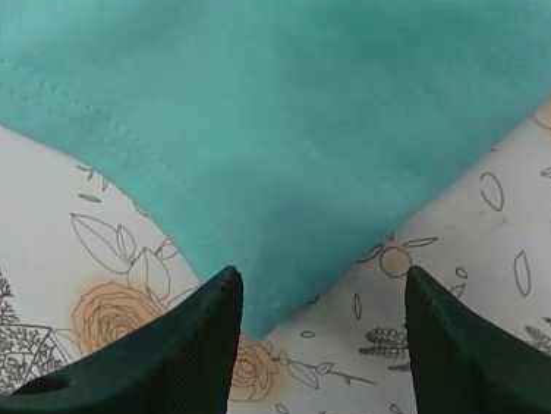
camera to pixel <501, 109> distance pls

Approx. 5.5 inches

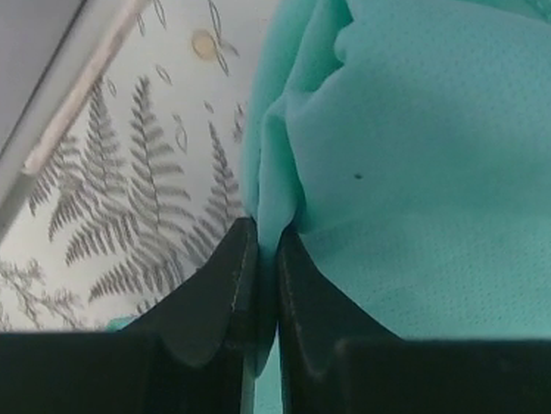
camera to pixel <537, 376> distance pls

Approx. 1.3 inches

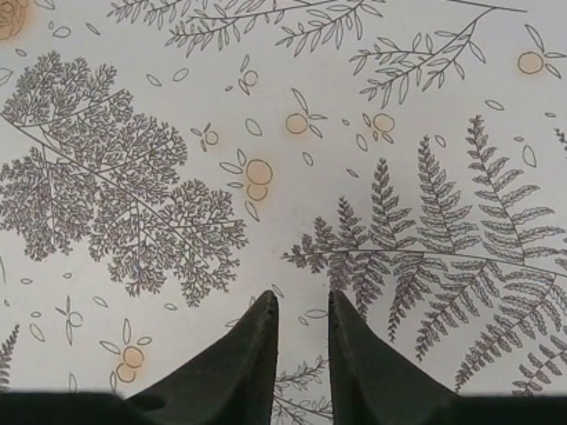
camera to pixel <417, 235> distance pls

Approx. 7.9 inches

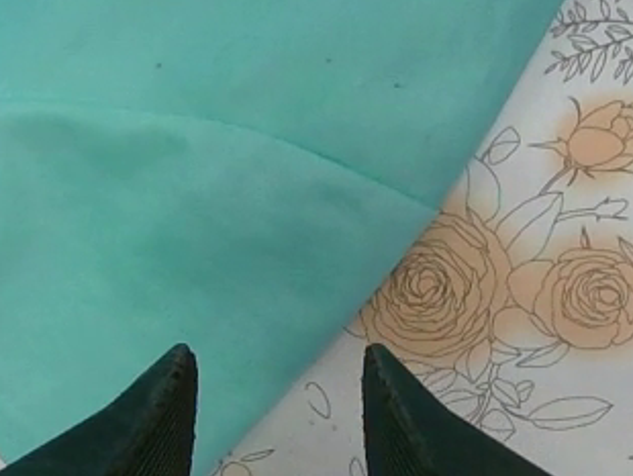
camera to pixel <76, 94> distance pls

Approx. 8.6 inches

